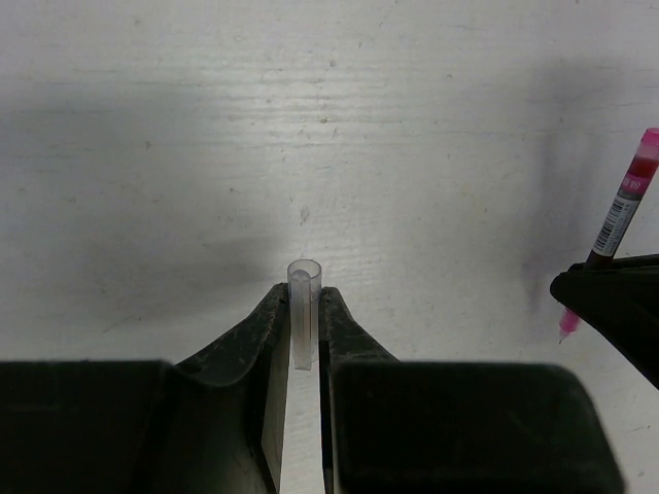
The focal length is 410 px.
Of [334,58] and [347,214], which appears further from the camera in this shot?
[347,214]

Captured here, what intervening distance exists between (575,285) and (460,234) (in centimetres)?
6.0

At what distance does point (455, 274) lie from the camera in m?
0.216

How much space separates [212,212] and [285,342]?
2.86 inches

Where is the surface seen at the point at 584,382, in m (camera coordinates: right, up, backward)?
(0.180, -0.090, -0.275)

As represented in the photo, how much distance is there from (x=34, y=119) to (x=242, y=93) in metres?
0.074

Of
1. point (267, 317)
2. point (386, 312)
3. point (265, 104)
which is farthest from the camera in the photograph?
point (386, 312)

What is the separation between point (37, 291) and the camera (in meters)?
0.156

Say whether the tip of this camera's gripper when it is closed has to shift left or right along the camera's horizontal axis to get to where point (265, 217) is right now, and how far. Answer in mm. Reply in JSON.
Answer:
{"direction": "left", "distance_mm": 19}

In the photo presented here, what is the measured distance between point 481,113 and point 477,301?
0.100 meters

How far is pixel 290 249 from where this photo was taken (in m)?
0.183

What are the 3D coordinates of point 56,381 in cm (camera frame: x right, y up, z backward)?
(-2.2, -1.1, -3.3)

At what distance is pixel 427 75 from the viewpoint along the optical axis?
0.593ft

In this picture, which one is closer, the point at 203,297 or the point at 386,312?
the point at 203,297

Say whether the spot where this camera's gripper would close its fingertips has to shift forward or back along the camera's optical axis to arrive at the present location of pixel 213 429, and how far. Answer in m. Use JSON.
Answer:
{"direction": "back", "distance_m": 0.097}

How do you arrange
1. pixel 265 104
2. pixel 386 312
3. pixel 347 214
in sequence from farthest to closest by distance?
pixel 386 312 > pixel 347 214 > pixel 265 104

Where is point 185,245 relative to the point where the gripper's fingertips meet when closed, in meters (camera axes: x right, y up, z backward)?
(-0.051, 0.019, -0.019)

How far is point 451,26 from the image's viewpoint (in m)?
0.178

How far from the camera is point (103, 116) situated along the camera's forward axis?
0.147 metres

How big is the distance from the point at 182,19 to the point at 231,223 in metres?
0.078

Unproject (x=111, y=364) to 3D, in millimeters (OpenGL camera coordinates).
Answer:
(-18, -10, -35)

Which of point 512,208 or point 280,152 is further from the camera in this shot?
point 512,208

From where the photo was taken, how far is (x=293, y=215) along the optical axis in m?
0.179

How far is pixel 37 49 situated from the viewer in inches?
5.33

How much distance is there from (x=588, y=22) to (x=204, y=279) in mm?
223

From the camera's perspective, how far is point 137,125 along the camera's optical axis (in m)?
0.151

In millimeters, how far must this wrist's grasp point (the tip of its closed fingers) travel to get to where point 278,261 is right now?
38
